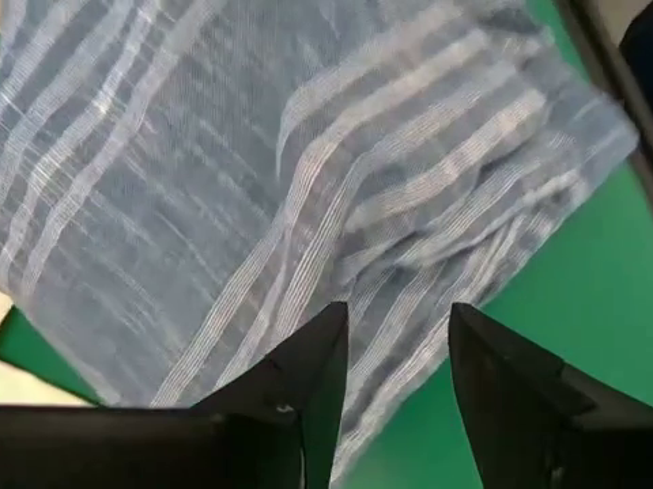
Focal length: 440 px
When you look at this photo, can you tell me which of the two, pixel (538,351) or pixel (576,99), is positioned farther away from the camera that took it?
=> pixel (576,99)
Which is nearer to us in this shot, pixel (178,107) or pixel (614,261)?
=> pixel (178,107)
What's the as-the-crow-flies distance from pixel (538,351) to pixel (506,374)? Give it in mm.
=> ~10 millimeters
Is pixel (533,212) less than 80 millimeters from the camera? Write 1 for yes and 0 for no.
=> 0
